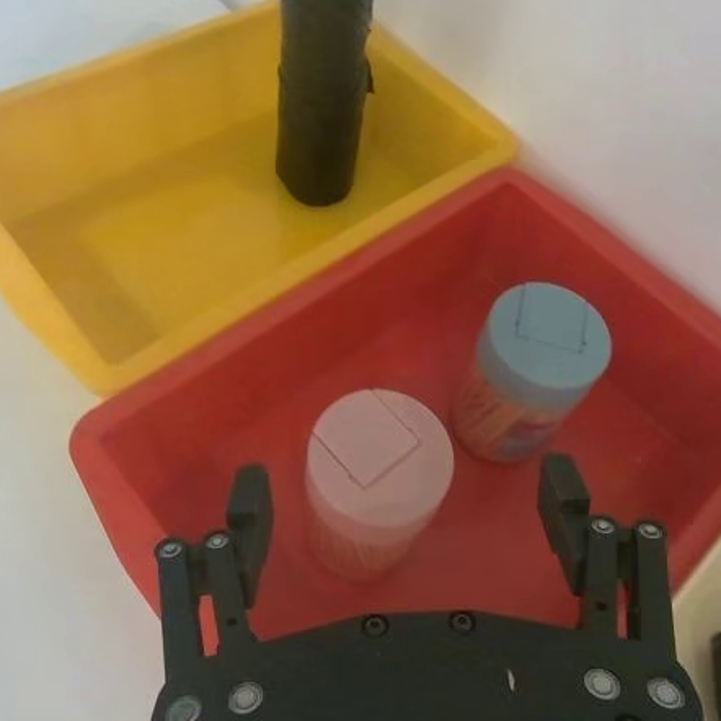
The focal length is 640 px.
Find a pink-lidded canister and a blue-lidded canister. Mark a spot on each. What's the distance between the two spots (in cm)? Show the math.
Pink-lidded canister: pixel (377, 447), depth ≈ 21.4 cm
Blue-lidded canister: pixel (545, 343), depth ≈ 24.5 cm
Offset in the image plane ≈ 7.3 cm
Depth offset = 24.5 - 21.4 = 3.1 cm
Distance = √(offset in the image plane² + depth offset²) = √(7.3² + 3.1²) = 7.9 cm
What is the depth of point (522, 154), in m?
0.34
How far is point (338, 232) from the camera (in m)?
0.36
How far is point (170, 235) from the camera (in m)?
0.35
